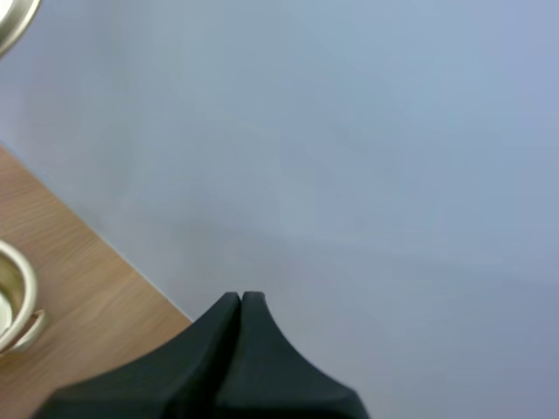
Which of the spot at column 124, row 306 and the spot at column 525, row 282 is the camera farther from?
The spot at column 124, row 306

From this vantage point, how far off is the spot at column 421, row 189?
0.268 metres

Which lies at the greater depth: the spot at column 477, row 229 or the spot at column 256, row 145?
The spot at column 256, row 145

